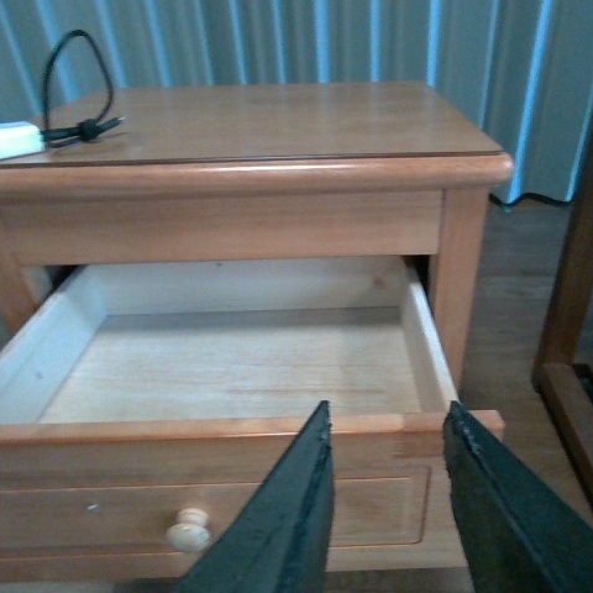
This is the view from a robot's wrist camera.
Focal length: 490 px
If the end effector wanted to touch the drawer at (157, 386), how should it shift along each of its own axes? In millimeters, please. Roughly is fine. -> 178 mm left, 228 mm down, 282 mm forward
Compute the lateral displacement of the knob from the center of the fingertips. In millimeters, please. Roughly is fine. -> 97 mm left
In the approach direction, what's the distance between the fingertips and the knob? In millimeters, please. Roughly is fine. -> about 104 mm
